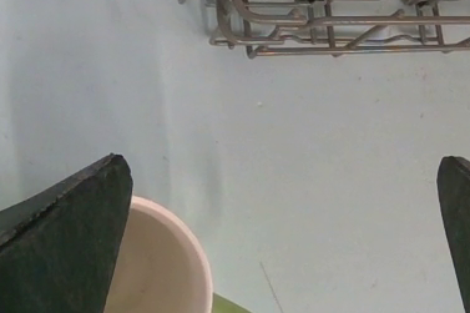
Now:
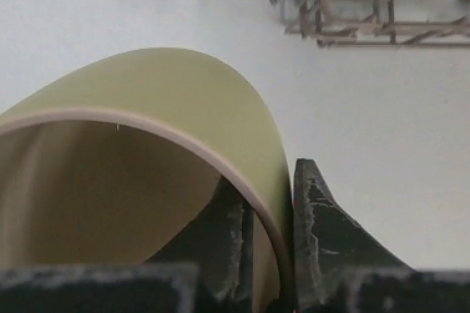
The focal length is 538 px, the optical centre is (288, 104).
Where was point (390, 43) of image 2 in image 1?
[329, 48]
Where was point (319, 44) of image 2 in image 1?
[248, 53]
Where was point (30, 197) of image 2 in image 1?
out of view
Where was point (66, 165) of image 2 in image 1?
out of view
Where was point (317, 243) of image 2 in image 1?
on the gripper
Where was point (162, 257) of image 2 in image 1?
on the gripper
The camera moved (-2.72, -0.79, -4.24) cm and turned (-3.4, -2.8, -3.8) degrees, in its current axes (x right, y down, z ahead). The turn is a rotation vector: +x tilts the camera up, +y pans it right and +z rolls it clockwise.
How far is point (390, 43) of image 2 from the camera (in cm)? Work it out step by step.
Match in image 1: (329, 48)
Lens distortion: small
With the camera's turn undone = (329, 48) rotated by (3.4, 2.8, 3.8) degrees = (361, 19)
Disparity in x = 361 - 390 = -29 px
Pixels from centre = 361 - 288 = 73 px
Depth = (focal length · move right - pixels from centre · move ahead) / disparity = (538 · (-2.72) - 73 · (-4.24)) / (-29) = (-1463.36 - (-309.52)) / (-29) = -1153.84 / (-29) = 39.8 cm
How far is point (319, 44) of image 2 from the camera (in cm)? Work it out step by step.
Match in image 1: (248, 53)
Lens distortion: small
With the camera's turn undone = (248, 53) rotated by (3.4, 2.8, 3.8) degrees = (279, 19)
Disparity in x = 279 - 319 = -40 px
Pixels from centre = 279 - 288 = -9 px
Depth = (focal length · move right - pixels from centre · move ahead) / disparity = (538 · (-2.72) - (-9) · (-4.24)) / (-40) = (-1463.36 - 38.16) / (-40) = -1501.52 / (-40) = 37.5 cm
